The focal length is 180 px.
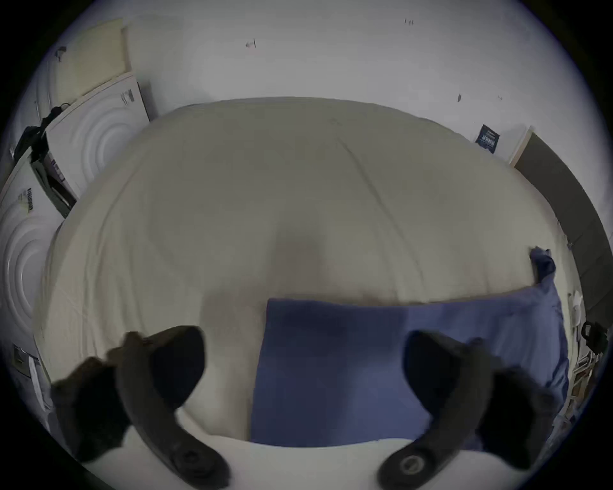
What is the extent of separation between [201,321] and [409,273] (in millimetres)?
188

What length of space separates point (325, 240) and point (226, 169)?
0.183 meters

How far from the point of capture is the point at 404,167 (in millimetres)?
258

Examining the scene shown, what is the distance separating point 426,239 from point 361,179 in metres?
0.115

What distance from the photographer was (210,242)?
16.4cm

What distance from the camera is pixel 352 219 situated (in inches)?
7.29

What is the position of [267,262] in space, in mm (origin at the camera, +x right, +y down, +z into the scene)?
(-34, 15, 155)

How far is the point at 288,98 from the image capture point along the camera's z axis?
56.3 cm

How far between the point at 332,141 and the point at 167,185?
289mm

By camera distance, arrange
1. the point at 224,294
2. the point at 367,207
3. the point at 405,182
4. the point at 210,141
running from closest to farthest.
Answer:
the point at 224,294 → the point at 367,207 → the point at 405,182 → the point at 210,141

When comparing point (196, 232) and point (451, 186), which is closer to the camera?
point (196, 232)

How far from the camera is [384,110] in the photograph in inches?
20.81

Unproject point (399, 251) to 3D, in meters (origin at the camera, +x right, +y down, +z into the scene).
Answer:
(0.093, 0.005, 0.166)

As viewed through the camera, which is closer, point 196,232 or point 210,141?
point 196,232

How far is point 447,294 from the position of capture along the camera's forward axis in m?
0.141

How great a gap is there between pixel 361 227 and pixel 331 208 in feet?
0.129

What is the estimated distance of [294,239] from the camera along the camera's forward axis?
0.555 feet

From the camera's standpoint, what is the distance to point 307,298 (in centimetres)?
13.8

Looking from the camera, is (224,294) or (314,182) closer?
(224,294)

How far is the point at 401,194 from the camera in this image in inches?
8.49

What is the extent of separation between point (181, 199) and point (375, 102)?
84.3 centimetres

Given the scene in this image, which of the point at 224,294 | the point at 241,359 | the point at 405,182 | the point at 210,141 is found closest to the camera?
the point at 241,359

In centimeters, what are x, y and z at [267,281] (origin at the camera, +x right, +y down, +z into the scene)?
(-3.2, 3.0, 14.5)
